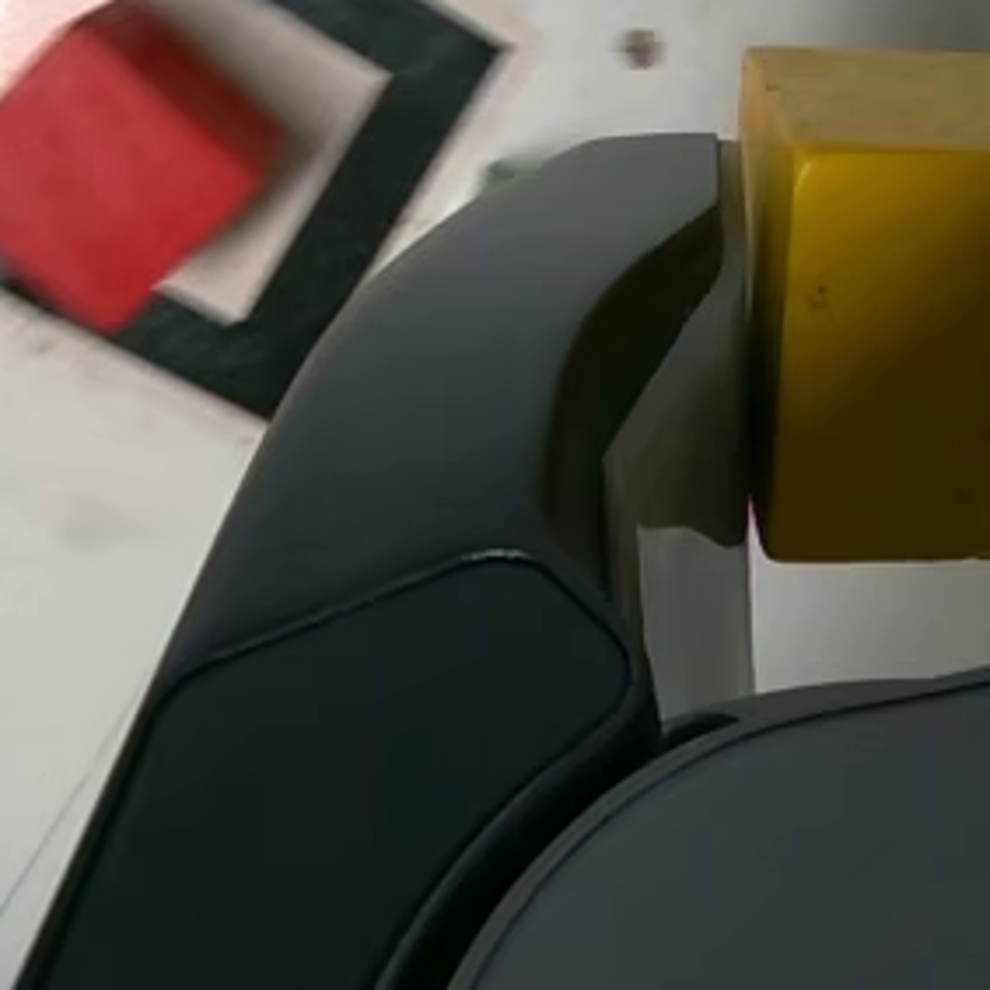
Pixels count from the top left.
Would you say the red cube at (89,159) is wider than 2.5 inches? Write 1 for yes and 0 for no.
Answer: 0
Which one is closer up, the yellow cube at (984,302) or the red cube at (89,159)? Tell me briefly.
Answer: the yellow cube
how far the yellow cube at (984,302) from the red cube at (89,159)
Tell me briefly.
Answer: Approximately 7.4 inches.
What's the physical length of the red cube at (89,159)? Tell me briefly.
Answer: Estimated 2.2 inches.
